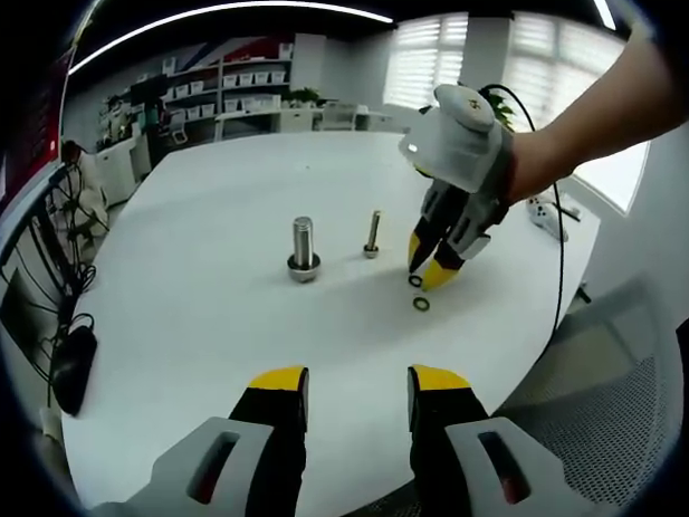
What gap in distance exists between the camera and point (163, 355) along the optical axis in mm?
159

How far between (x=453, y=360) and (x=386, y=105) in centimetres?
430.3

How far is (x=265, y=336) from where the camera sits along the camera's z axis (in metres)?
0.195

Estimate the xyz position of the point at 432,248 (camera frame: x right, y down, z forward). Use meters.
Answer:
(0.100, -0.012, 0.255)

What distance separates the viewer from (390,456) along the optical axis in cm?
12.2

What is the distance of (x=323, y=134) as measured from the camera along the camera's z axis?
96.5cm

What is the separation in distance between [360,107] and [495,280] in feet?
10.290

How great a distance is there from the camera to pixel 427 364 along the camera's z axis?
18.5 centimetres

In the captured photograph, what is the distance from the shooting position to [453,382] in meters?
0.084

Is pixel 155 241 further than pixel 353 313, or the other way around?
pixel 155 241

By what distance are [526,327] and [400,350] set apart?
6.80 inches

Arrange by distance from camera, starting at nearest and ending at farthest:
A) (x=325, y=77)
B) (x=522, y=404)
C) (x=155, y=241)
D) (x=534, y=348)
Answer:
(x=522, y=404)
(x=534, y=348)
(x=155, y=241)
(x=325, y=77)

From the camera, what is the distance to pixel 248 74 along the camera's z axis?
3090 millimetres

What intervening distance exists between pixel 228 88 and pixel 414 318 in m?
4.879

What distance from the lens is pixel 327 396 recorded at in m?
0.159

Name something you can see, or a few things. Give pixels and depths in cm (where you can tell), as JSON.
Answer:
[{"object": "grey mesh chair", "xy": [627, 438]}, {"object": "thick threaded stud", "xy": [303, 247], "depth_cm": 23.3}, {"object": "thinner stud", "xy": [372, 235], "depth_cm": 28.0}, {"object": "black mouse", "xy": [73, 366]}, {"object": "black cable", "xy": [562, 260]}]

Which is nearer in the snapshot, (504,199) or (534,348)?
(504,199)

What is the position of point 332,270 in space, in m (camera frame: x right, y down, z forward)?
(-0.014, 0.014, 0.271)
